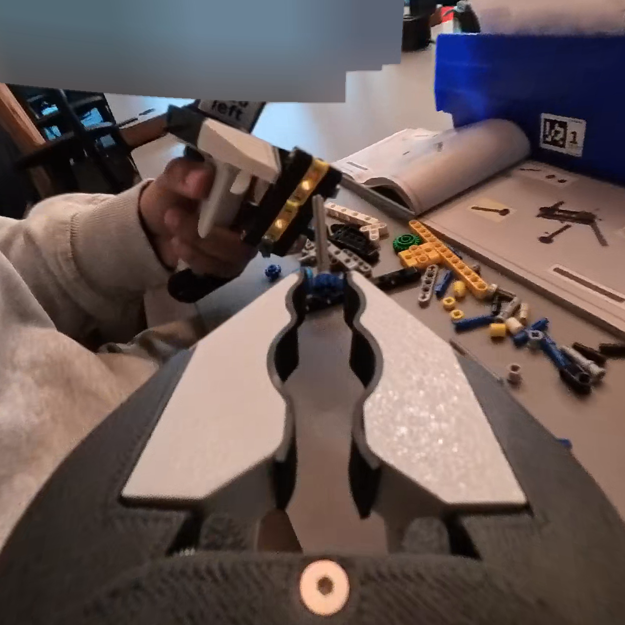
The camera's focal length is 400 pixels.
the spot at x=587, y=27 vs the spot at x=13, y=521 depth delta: 8.9 centimetres.
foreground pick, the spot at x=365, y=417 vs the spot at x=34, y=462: The spot at x=365, y=417.
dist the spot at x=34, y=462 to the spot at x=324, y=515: 13.8 centimetres.
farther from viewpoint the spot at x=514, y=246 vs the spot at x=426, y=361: The spot at x=514, y=246.
